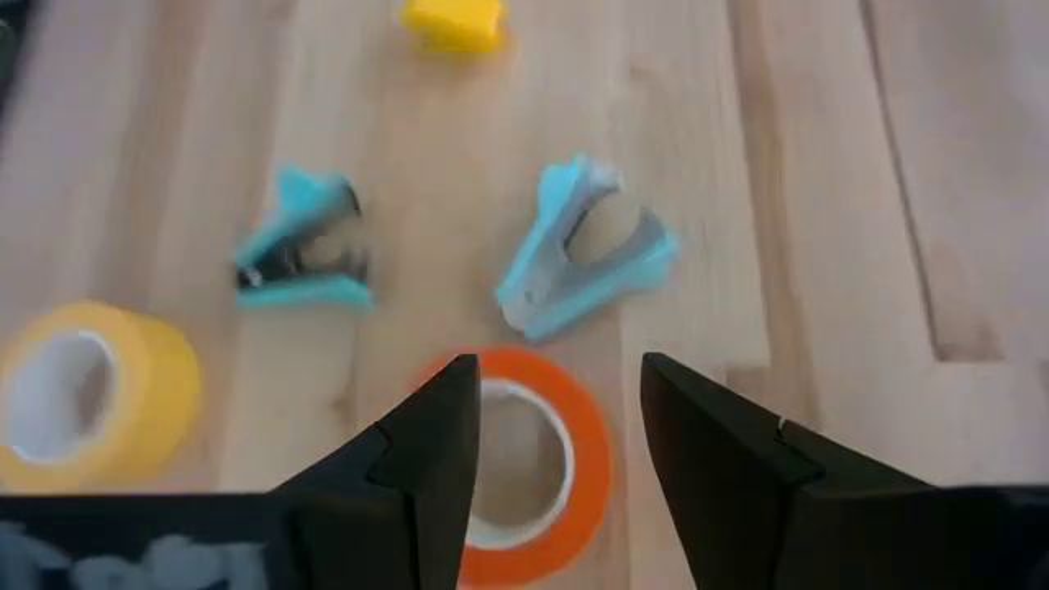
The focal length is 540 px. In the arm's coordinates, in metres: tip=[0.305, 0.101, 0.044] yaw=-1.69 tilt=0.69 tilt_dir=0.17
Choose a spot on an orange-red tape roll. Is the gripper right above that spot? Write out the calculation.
Orange-red tape roll: at (577, 476)
Going straight down, the gripper lands at: (594, 403)
Offset right in the picture ≈ -0.006 m
Offset up in the picture ≈ -0.020 m
Picture right, in the arm's axes = (cos(yaw), sin(yaw)) = (cos(-1.69), sin(-1.69)) = (-0.119, -0.993)
Picture up, in the arm's axes = (-sin(yaw), cos(yaw)) = (0.993, -0.119)
Move = offset right × picture right + offset up × picture up = -0.006 × (-0.119, -0.993) + (-0.020) × (0.993, -0.119) = (-0.019, 0.008) m
Target = tip + move = (0.305, 0.101) + (-0.019, 0.008) = (0.286, 0.109) m
Distance to move = √((-0.019)² + 0.008²) = 0.021 m
Lined up (within 0.02 m)? 0.021 ≥ 0.02, so no
